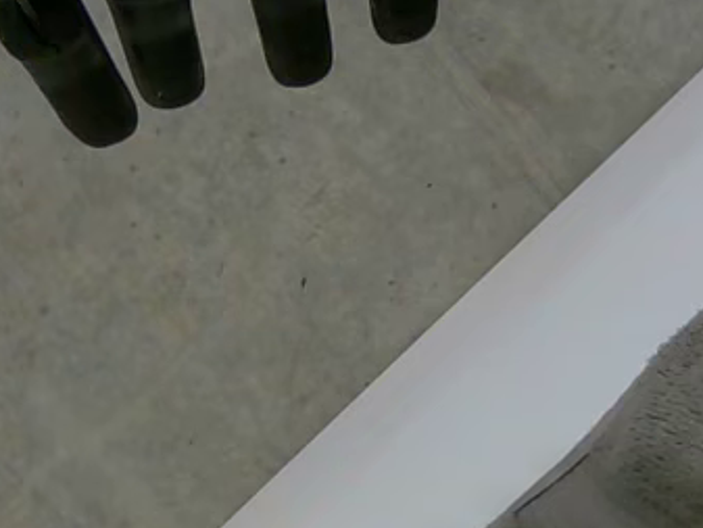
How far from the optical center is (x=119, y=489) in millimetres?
653

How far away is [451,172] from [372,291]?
0.387ft

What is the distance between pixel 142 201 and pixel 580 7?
0.391 meters

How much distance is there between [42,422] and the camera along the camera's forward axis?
64.4 centimetres

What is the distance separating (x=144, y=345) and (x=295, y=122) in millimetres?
211

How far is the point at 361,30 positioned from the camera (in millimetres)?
671

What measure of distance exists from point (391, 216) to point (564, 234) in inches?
5.55

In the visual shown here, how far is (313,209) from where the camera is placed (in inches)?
26.32

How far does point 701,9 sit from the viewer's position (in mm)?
710

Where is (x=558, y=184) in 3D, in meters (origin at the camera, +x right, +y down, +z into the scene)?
(0.176, -0.067, 0.696)

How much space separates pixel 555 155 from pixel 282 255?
0.804ft

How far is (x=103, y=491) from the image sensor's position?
0.651 m

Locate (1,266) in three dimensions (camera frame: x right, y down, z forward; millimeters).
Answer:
(-261, 3, 638)

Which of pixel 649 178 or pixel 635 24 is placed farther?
pixel 635 24

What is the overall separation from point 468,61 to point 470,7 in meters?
0.043

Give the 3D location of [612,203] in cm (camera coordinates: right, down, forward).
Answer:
(19.6, -4.6, 60.8)

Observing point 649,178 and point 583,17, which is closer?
point 649,178

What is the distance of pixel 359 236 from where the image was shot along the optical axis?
674 millimetres

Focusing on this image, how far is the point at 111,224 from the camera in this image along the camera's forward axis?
648mm

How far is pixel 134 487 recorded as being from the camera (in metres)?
0.655
